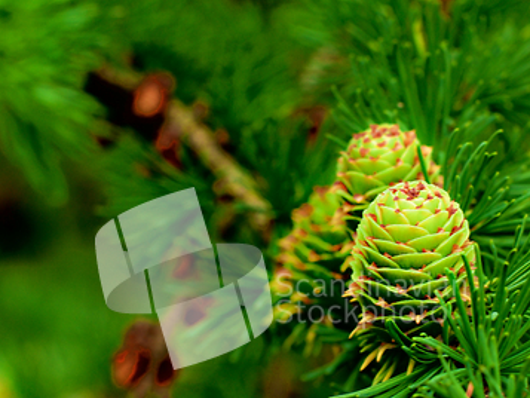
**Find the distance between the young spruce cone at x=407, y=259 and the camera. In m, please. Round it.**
around 0.14 m

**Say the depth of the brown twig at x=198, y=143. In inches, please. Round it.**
around 8 in

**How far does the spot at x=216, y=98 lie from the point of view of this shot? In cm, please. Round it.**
around 20 cm

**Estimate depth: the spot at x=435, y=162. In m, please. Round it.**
around 0.16 m

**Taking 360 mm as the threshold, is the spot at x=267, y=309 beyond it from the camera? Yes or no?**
no

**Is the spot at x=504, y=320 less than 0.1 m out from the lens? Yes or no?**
no

